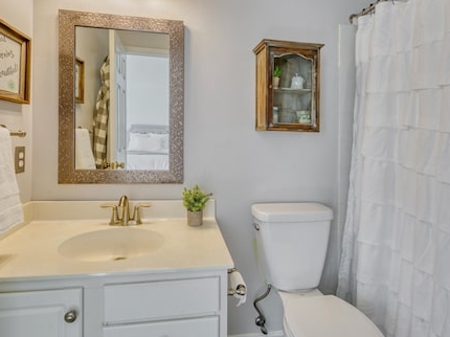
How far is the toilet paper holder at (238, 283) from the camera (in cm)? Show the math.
Edges: (235, 267), (236, 295)
Actual size: about 11.2 cm
Size in pixels = sqrt((236 - 235)^2 + (295 - 267)^2) = 28 px
Focal length: about 280 px
Distance = focal length * actual size / size in pixels = 280 * 11.2 / 28 = 112.0 cm
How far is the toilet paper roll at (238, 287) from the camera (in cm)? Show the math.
Edges: (237, 270), (237, 306)
Actual size: about 14.7 cm
Size in pixels = 306 - 270 = 36 px
Distance = focal length * actual size / size in pixels = 280 * 14.7 / 36 = 114.3 cm
